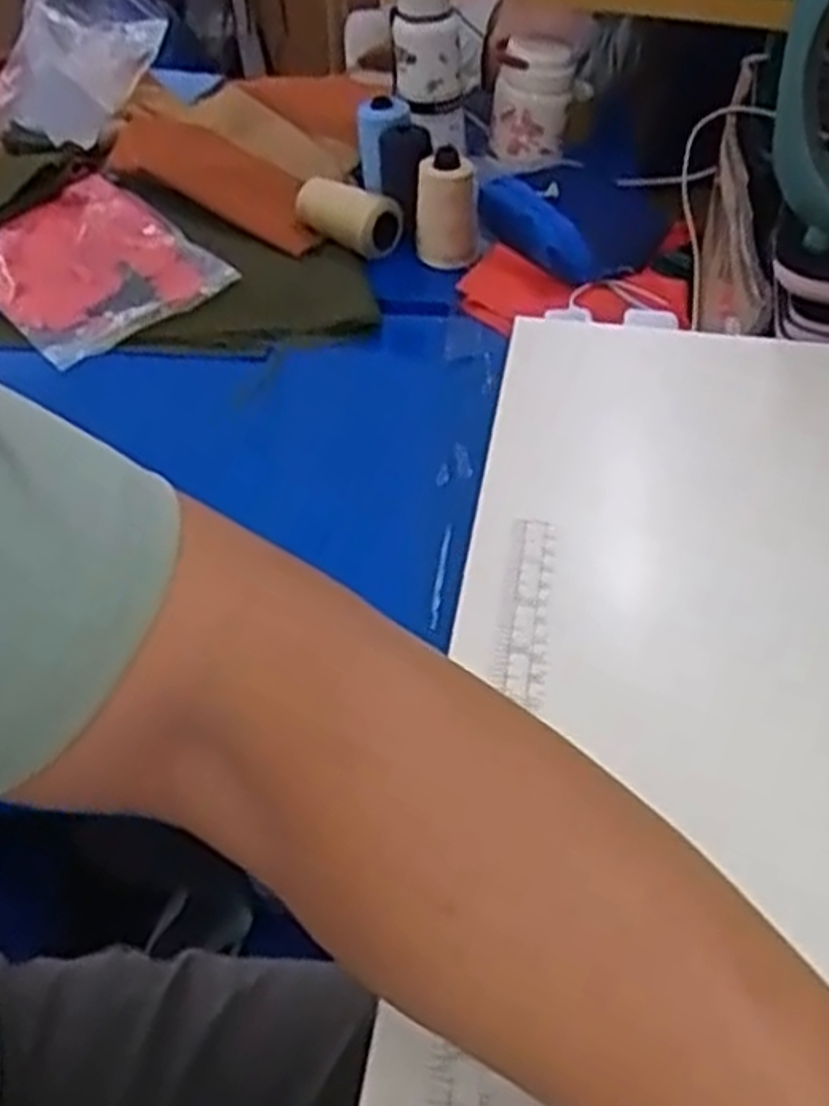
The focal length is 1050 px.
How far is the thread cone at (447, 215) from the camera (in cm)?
108.5
